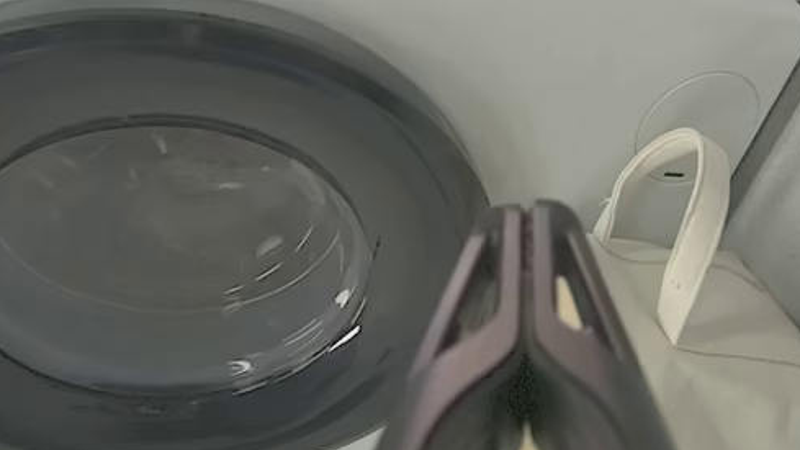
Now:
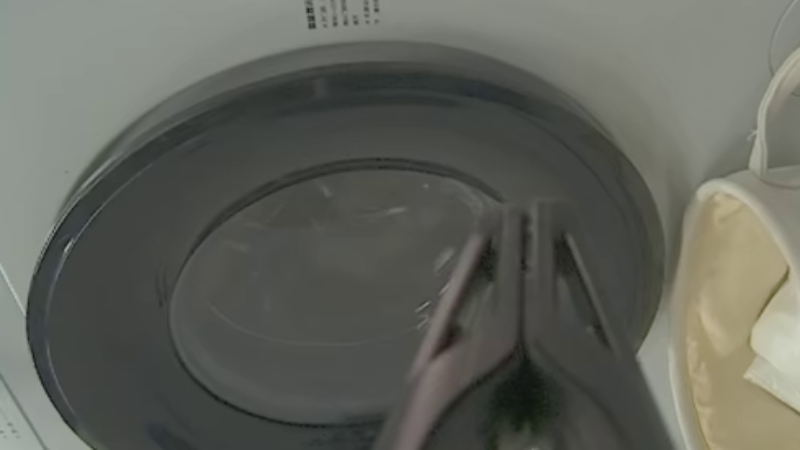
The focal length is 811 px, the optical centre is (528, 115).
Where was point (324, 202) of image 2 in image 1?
[158, 154]
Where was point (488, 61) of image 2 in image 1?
[373, 59]
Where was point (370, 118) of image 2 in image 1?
[236, 81]
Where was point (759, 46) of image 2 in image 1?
[628, 120]
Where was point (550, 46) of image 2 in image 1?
[436, 63]
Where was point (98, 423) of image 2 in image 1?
out of view
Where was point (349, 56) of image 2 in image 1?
[233, 12]
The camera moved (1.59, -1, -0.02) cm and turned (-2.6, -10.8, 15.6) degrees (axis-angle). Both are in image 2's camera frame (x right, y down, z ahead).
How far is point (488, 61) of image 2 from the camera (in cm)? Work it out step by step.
Same point in image 1: (373, 59)
Lens distortion: small
With the camera's turn undone = (373, 59) rotated by (2.6, 10.8, -15.6) degrees = (512, 46)
Parallax in x = 512 - 488 = 24 px
Pixels from centre = 512 - 528 = -16 px
Depth = (focal length * move right - pixels from centre * move ahead) / parallax = (811 * 1.59 - (-16) * (-0.02)) / 24 = (1289.49 - 0.32) / 24 = 1289.17 / 24 = 53.7 cm
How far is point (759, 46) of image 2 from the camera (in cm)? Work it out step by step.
Same point in image 1: (628, 120)
Lens distortion: small
With the camera's turn undone = (628, 120) rotated by (2.6, 10.8, -15.6) degrees = (780, 33)
Parallax in x = 780 - 759 = 21 px
Pixels from centre = 780 - 528 = 252 px
Depth = (focal length * move right - pixels from centre * move ahead) / parallax = (811 * 1.59 - 252 * (-0.02)) / 21 = (1289.49 - (-5.04)) / 21 = 1294.53 / 21 = 61.6 cm
